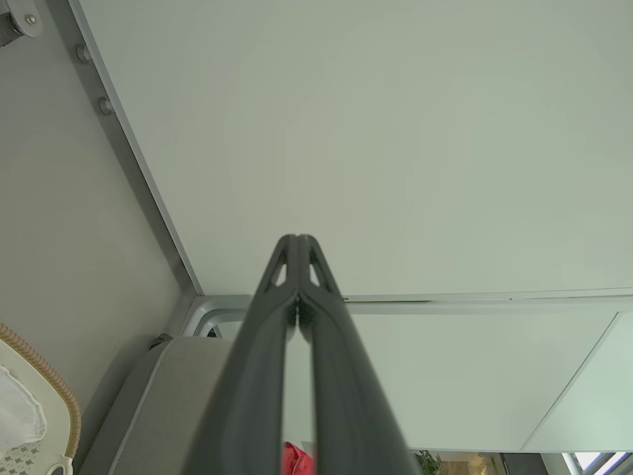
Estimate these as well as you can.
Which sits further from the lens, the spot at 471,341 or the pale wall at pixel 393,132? The spot at 471,341, by depth.
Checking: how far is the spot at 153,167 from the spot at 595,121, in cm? That's roughly 80.5 cm.
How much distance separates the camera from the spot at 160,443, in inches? 19.4 in, roughly.
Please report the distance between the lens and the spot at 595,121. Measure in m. The depth is 0.541 m.
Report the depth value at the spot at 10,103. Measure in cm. It's about 42.0 cm away.
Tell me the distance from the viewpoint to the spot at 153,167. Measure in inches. The spot at 153,167 sits about 25.4 in away.
